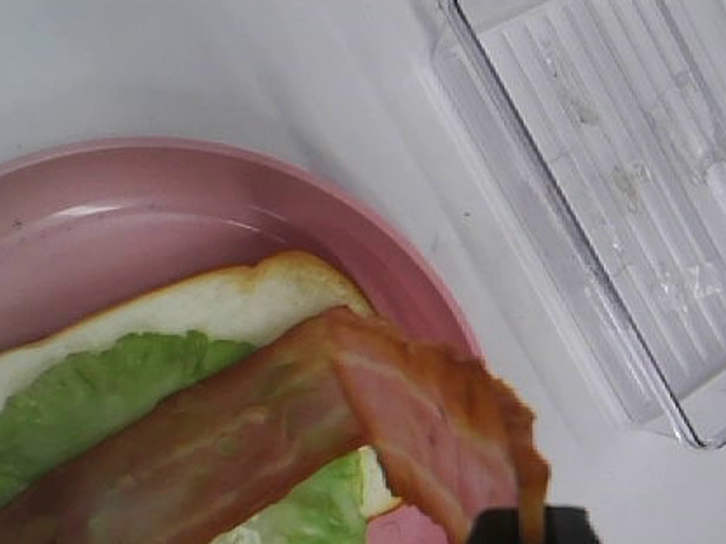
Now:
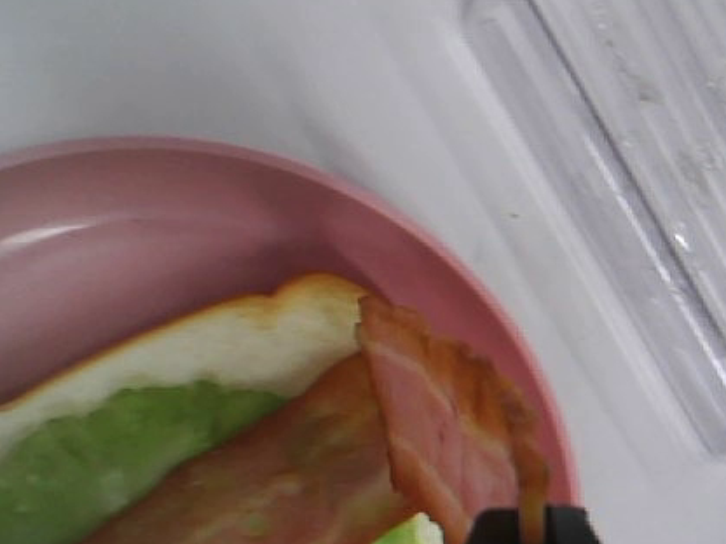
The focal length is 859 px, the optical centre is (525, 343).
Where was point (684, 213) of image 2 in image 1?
[616, 217]
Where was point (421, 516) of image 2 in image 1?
[365, 452]
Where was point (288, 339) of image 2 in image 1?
[262, 300]
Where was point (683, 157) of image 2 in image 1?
[615, 170]
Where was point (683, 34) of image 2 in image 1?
[618, 66]
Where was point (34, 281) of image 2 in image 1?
[61, 249]
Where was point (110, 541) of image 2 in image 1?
[111, 450]
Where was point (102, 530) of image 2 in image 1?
[104, 442]
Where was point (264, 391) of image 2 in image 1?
[240, 341]
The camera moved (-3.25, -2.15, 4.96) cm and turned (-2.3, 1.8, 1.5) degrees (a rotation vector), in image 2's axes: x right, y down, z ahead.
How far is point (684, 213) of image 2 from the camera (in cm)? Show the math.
In image 1: (616, 217)
Lens distortion: small
Without the rotation = (616, 217) rotated by (2.3, -1.8, -1.5) degrees = (586, 180)
Shift in x = 586 - 684 = -98 px
Pixels from centre = 586 - 525 = 61 px
Depth = (focal length * move right - pixels from centre * move ahead) / shift = (859 * (-3.25) - 61 * 4.96) / (-98) = (-2791.75 - 302.56) / (-98) = -3094.31 / (-98) = 31.6 cm
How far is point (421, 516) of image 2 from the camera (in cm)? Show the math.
In image 1: (365, 452)
Lens distortion: small
Without the rotation = (365, 452) rotated by (2.3, -1.8, -1.5) degrees = (340, 422)
Shift in y = 422 - 516 = -94 px
Pixels from centre = 422 - 343 = 79 px
Depth = (focal length * move down - pixels from centre * move ahead) / shift = (859 * (-2.15) - 79 * 4.96) / (-94) = (-1846.85 - 391.84) / (-94) = -2238.69 / (-94) = 23.8 cm
